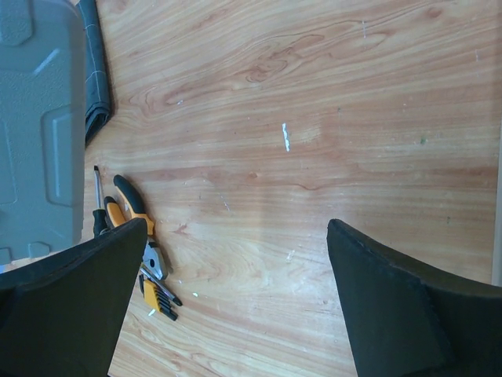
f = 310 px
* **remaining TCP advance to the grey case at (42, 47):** 8.1 centimeters
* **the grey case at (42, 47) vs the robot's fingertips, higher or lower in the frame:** higher
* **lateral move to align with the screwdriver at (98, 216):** left by 20.4 centimeters
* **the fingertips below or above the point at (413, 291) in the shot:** above
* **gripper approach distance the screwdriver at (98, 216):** 16.2 centimeters
